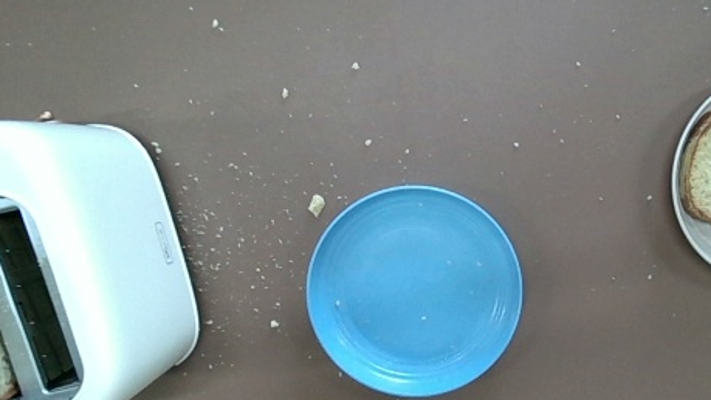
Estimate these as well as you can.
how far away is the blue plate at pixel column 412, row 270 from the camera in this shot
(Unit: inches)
~22.3 in.
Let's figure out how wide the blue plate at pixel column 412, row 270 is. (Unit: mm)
~197 mm.
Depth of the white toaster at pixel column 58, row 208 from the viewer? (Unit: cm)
~39.9 cm.
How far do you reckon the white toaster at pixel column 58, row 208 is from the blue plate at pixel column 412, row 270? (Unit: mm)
~289 mm.
